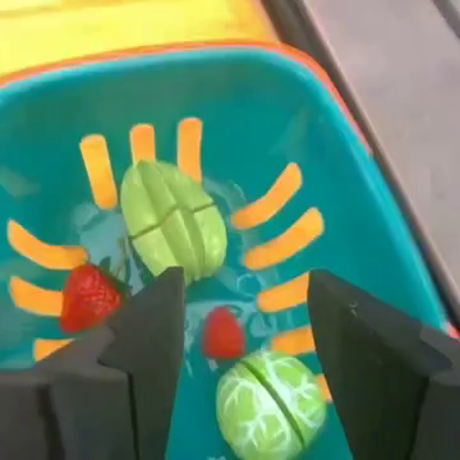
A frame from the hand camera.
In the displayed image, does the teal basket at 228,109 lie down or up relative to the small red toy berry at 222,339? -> up
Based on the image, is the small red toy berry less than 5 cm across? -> yes
